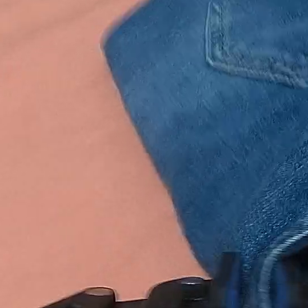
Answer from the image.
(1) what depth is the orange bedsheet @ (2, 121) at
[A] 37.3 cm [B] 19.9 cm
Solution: [A] 37.3 cm
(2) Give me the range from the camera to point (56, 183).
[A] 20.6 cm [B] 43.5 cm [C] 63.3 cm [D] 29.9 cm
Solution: [D] 29.9 cm
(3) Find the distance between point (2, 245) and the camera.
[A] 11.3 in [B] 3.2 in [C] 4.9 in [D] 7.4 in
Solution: [A] 11.3 in
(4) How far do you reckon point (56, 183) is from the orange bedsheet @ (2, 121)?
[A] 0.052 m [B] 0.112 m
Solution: [B] 0.112 m
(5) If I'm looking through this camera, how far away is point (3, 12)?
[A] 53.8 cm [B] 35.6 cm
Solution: [A] 53.8 cm
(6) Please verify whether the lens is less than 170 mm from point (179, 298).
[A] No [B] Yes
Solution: [B] Yes
